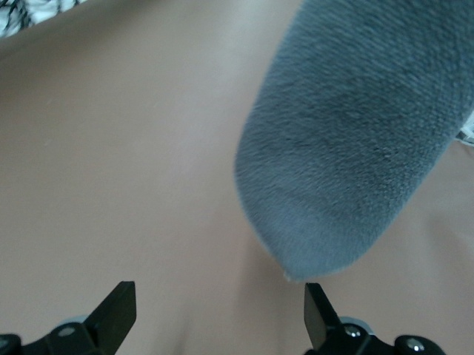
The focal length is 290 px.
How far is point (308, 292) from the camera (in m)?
0.140
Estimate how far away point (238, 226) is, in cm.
37.1
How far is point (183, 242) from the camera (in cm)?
33.9
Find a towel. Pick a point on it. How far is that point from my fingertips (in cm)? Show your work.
Where the fingertips would meet: pixel (221, 289), depth ≈ 16.4 cm
Towel: pixel (356, 149), depth ≈ 15.2 cm
Ahead = object depth - fingertip depth = 15.2 - 16.4 = -1.2 cm
Right of the fingertips ≈ 7.3 cm
Down from the fingertips ≈ -7.9 cm
Straight-line distance = √(ahead² + right² + down²) = √((-1.2)² + 7.3² + (-7.9)²) = 10.8 cm
